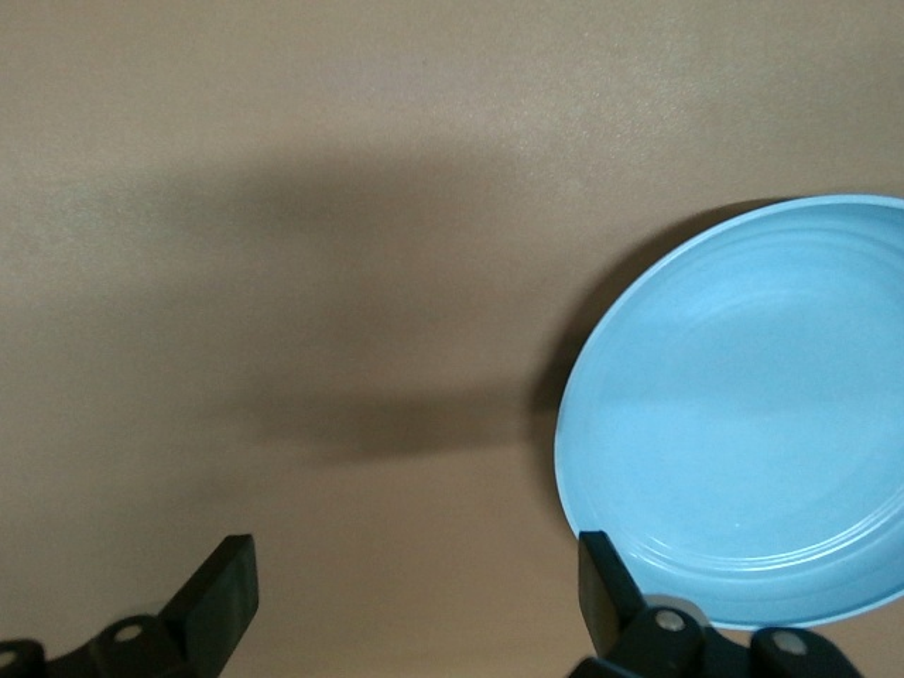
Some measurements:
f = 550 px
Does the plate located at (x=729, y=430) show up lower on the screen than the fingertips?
No.
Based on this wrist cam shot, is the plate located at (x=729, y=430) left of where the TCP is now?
No
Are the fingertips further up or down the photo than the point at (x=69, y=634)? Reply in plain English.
In the photo, the fingertips appear further up.
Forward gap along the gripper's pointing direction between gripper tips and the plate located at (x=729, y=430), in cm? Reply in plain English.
The forward distance from the fingertips along the tool axis to the plate located at (x=729, y=430) is 8.0 cm.
